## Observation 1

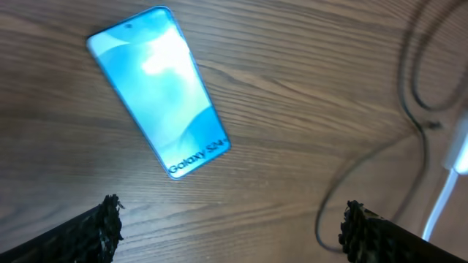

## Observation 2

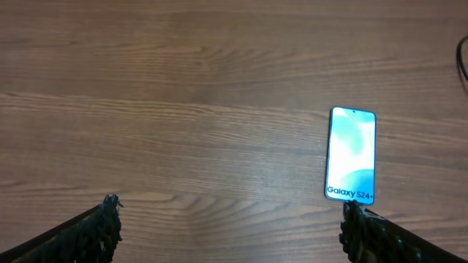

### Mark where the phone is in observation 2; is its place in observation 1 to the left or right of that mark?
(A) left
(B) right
A

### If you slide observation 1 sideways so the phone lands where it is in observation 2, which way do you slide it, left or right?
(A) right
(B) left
A

